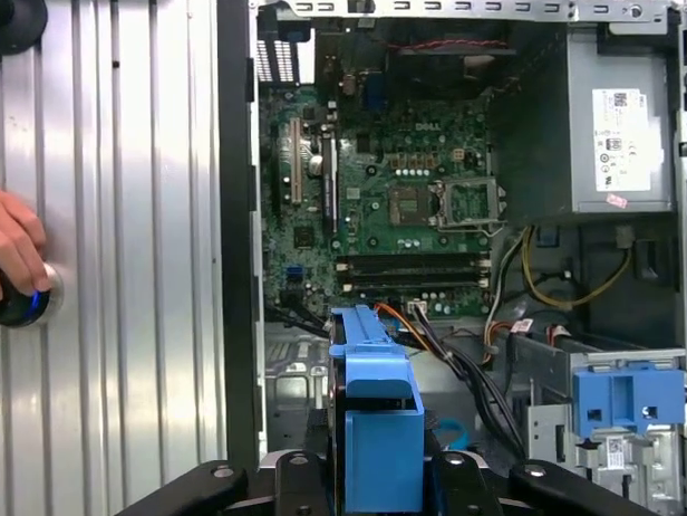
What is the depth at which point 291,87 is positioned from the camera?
45.9 cm

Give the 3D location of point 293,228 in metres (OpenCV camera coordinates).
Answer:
(-0.051, -0.030, 0.458)

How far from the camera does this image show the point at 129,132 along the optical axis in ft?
1.536

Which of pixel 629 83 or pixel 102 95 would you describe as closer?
pixel 629 83

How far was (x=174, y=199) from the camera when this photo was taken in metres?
0.470

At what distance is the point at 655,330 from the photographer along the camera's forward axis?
36.4 centimetres

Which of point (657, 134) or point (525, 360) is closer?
point (657, 134)

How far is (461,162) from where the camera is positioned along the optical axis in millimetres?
469

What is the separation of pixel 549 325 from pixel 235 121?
1.252 ft

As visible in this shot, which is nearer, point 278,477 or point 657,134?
point 278,477

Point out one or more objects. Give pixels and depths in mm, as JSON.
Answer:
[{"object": "disk", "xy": [376, 416], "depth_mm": 114}]

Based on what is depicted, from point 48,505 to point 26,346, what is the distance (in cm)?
16.8

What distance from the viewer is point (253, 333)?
0.302 meters

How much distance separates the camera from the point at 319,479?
0.100 m

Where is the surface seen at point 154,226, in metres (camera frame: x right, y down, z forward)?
(-0.201, -0.034, 0.469)

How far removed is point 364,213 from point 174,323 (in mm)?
232

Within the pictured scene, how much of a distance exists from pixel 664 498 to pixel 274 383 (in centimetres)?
34.6

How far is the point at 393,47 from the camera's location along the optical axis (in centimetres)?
33.9
